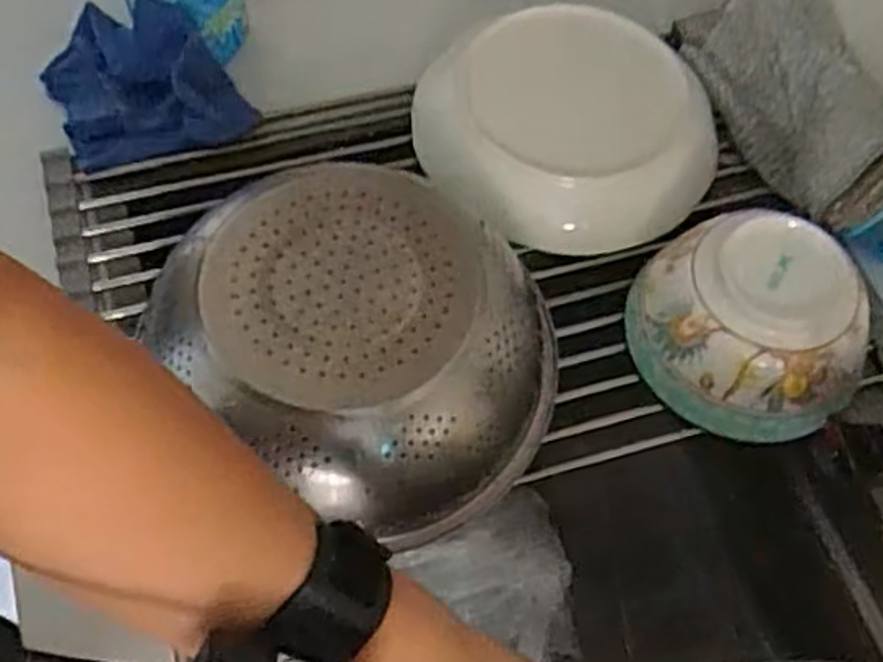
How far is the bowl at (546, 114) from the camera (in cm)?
60.4
